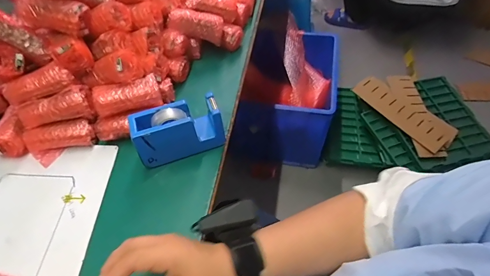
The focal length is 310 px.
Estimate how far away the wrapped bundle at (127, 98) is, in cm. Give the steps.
Endpoints: (92, 104), (159, 88)
Actual size ≈ 10.9 cm
Size in the image = √((159 − 92)² + (104 − 88)²) = 69 px
Depth = focal length × actual size ÷ size in the image = 310 × 10.9 ÷ 69 = 49.0 cm
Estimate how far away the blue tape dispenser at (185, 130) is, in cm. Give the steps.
Endpoints: (133, 143), (221, 116)
Actual size ≈ 13.9 cm
Size in the image = √((221 − 133)² + (143 − 116)²) = 92 px
Depth = focal length × actual size ÷ size in the image = 310 × 13.9 ÷ 92 = 46.8 cm
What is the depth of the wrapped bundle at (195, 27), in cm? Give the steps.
Endpoints: (168, 14), (223, 33)
Actual size ≈ 10.6 cm
Size in the image = √((223 − 168)² + (33 − 14)²) = 58 px
Depth = focal length × actual size ÷ size in the image = 310 × 10.6 ÷ 58 = 56.7 cm
